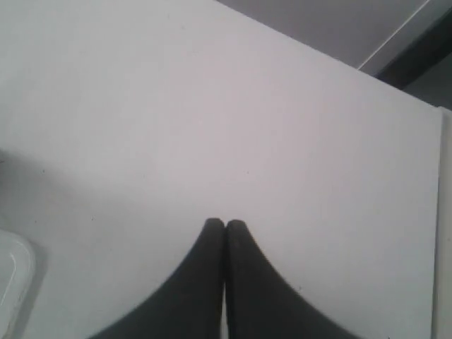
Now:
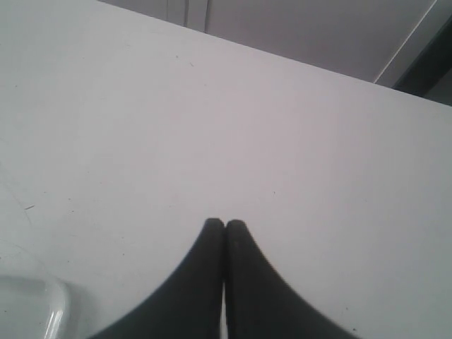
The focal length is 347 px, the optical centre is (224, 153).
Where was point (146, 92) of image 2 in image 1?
[131, 51]
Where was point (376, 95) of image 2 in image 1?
[363, 87]
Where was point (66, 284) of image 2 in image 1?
[30, 242]
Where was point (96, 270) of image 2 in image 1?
[63, 231]
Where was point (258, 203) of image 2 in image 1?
[233, 183]
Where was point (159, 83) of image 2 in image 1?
[147, 44]
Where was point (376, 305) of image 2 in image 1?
[329, 290]
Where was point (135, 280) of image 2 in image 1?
[103, 246]
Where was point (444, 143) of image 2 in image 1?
[419, 143]
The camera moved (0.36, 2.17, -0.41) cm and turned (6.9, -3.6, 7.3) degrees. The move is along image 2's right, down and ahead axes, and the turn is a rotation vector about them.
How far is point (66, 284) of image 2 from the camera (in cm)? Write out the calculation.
In image 1: (30, 242)
Lens distortion: small
Without the rotation = (30, 242) rotated by (-6.9, 3.6, -7.3) degrees = (66, 308)
Disparity in y = 308 - 284 = 24 px
Pixels from centre = 308 - 153 = 155 px
Depth = (focal length × move down - pixels from centre × move ahead) / disparity = (347 × 2.17 - 155 × (-0.41)) / 24 = (752.99 - (-63.55)) / 24 = 816.54 / 24 = 34.0 cm
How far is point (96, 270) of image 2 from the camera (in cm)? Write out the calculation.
In image 1: (63, 231)
Lens distortion: small
Without the rotation = (63, 231) rotated by (-6.9, 3.6, -7.3) degrees = (97, 293)
Disparity in y = 293 - 270 = 23 px
Pixels from centre = 293 - 153 = 140 px
Depth = (focal length × move down - pixels from centre × move ahead) / disparity = (347 × 2.17 - 140 × (-0.41)) / 23 = (752.99 - (-57.4)) / 23 = 810.39 / 23 = 35.2 cm
